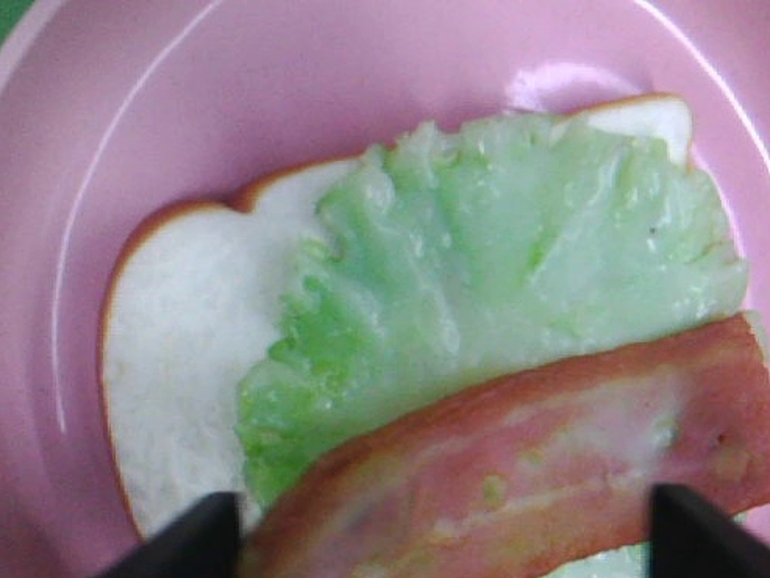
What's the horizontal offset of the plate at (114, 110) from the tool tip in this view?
left 6.2 cm

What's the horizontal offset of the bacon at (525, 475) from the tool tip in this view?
right 1.6 cm

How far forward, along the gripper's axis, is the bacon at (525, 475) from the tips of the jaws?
2.6 cm

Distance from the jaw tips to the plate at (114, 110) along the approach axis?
5.5 cm

